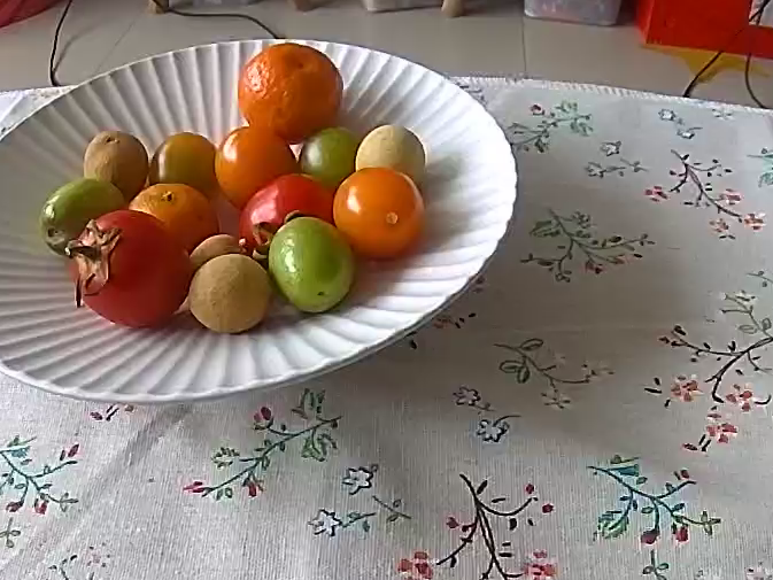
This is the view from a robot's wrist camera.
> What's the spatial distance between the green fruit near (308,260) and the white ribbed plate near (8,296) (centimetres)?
10.3
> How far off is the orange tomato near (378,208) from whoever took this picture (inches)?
10.4
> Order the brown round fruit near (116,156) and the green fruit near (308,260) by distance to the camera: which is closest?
green fruit
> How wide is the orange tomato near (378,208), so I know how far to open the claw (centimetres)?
2.9
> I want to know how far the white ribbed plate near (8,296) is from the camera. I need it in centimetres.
26.0
